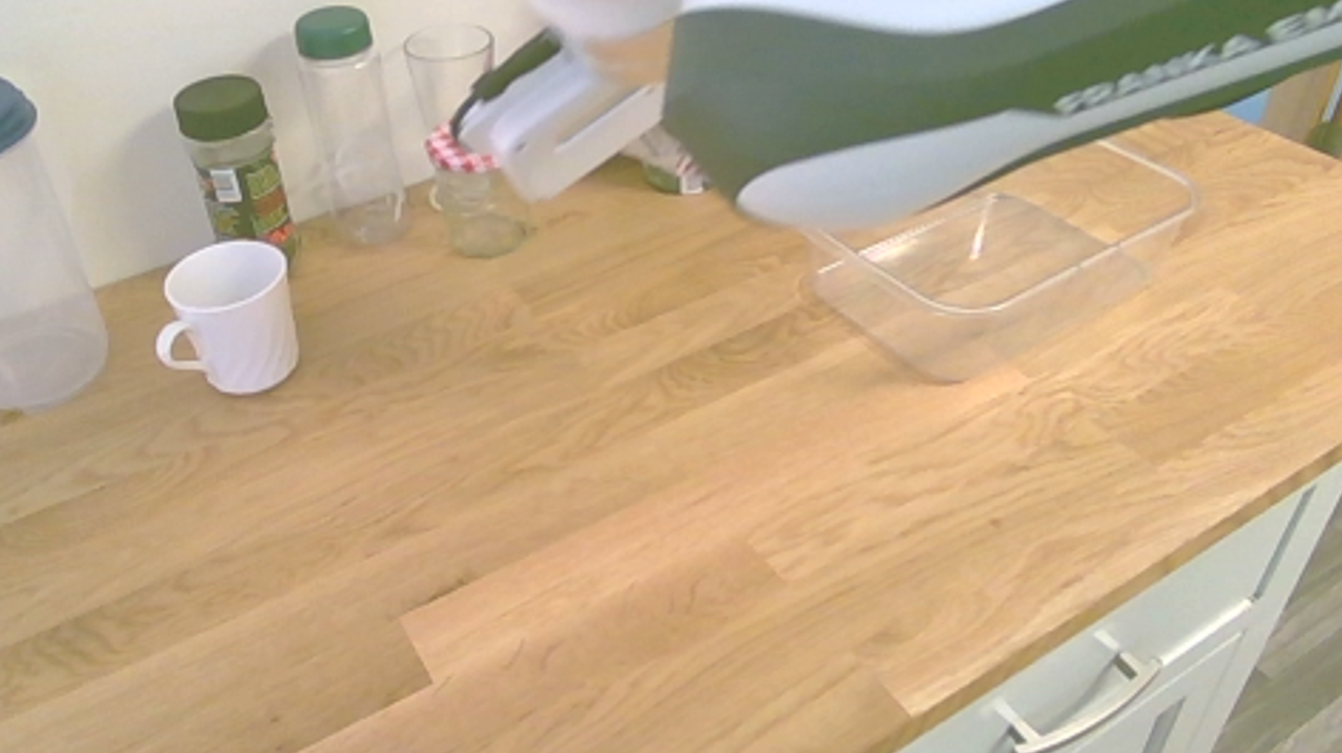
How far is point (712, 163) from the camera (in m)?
0.333
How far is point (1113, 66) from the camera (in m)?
0.263
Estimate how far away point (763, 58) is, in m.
0.299
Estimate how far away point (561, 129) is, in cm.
50.1
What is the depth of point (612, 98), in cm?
50.0
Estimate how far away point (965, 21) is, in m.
0.278
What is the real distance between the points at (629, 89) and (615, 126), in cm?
2.3
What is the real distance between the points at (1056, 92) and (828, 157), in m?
0.059
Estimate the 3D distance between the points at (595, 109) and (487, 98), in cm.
5.6
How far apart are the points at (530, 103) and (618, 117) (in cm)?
5.2
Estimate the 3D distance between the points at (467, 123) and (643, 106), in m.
0.088
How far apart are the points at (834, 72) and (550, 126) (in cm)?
21.4
